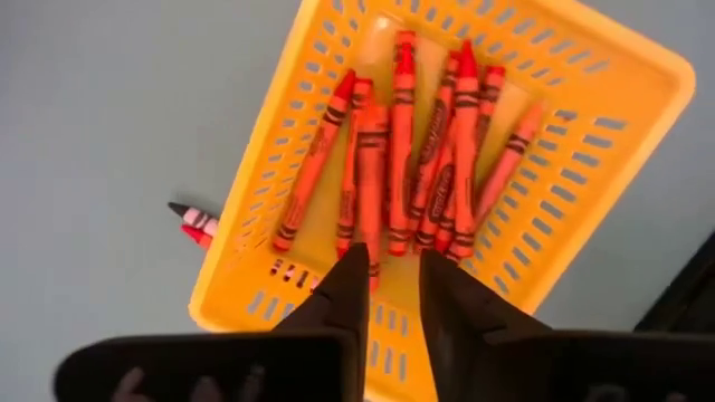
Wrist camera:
depth of pixel 504,317: 0.066 metres
pixel 167,146–pixel 438,174 distance: 0.132 metres
pixel 438,174 depth from viewpoint: 0.160 metres
sensor-to-pixel 303,133 distance: 0.149 metres
pixel 390,133 distance to camera: 0.163 metres
distance from camera to pixel 167,146: 0.179 metres
pixel 345,238 to pixel 532,319 depth separation: 0.109 metres
point-to-point distance pixel 345,238–pixel 504,317: 0.114 metres
